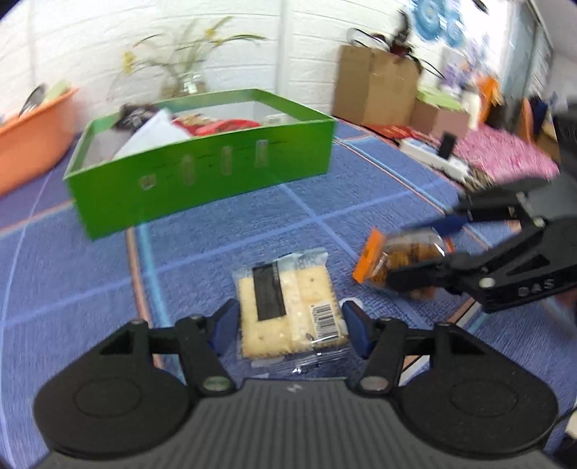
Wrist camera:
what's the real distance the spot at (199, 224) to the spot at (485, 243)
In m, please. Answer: ~0.302 meters.
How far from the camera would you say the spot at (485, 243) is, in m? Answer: ~0.250 meters.
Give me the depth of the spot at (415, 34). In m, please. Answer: ~0.783 meters.
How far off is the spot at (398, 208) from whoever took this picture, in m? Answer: ~0.281 meters.
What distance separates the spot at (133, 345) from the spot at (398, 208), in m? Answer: ~0.276 meters.
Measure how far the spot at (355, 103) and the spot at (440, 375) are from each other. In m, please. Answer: ~0.839 meters.
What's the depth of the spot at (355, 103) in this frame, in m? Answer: ~0.746 meters.
